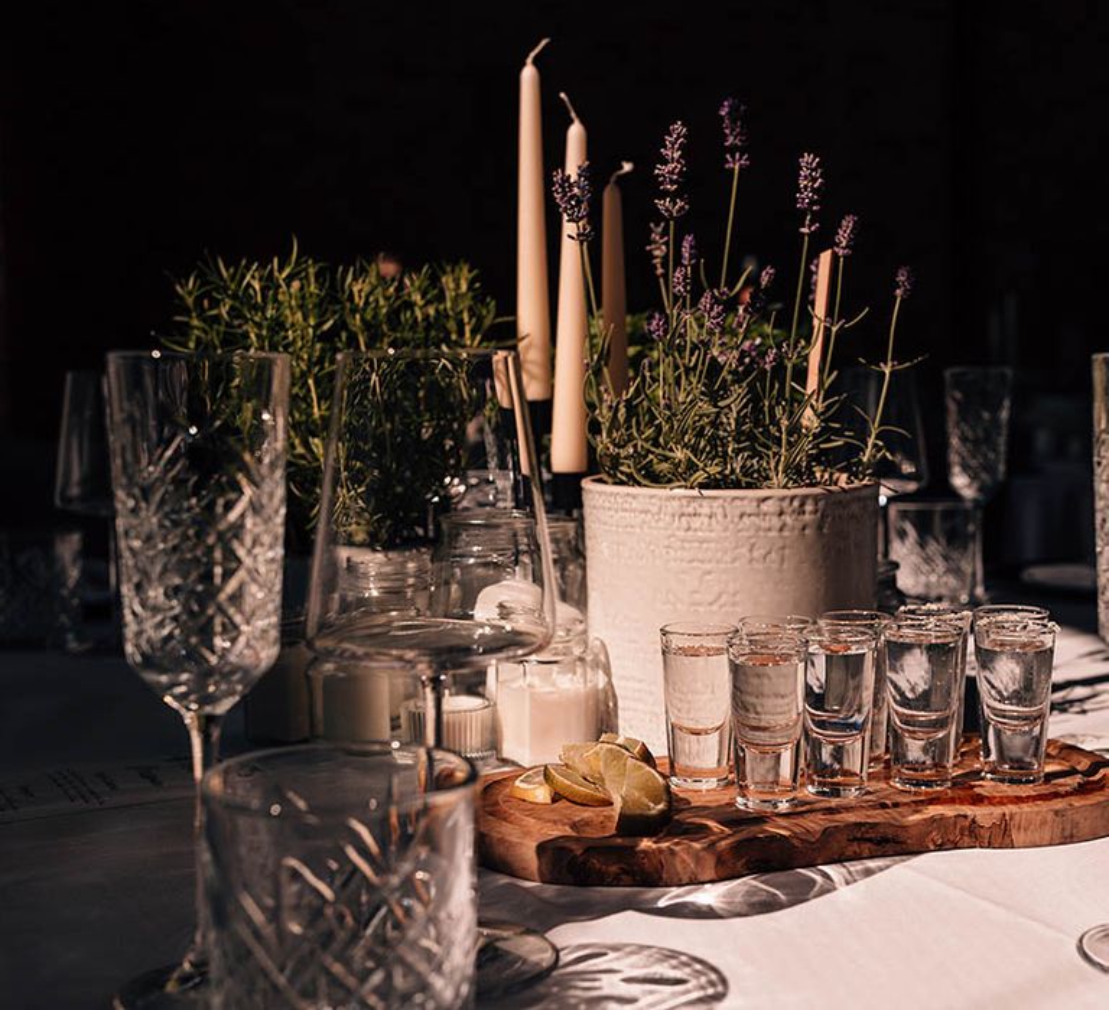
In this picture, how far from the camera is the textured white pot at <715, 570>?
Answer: Along the camera's viewing axis, the textured white pot at <715, 570> is 110.4 cm out.
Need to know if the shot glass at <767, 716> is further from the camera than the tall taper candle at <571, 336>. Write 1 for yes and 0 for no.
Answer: 0
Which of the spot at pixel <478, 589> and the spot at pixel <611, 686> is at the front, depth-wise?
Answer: For the spot at pixel <478, 589> versus the spot at pixel <611, 686>, closer to the camera is the spot at pixel <478, 589>.
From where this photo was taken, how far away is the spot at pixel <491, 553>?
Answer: As far as I can tell, the spot at pixel <491, 553> is 95.5 cm from the camera.
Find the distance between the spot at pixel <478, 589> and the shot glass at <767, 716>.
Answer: distance from the spot at pixel <478, 589> to the shot glass at <767, 716> is roughly 16.1 cm
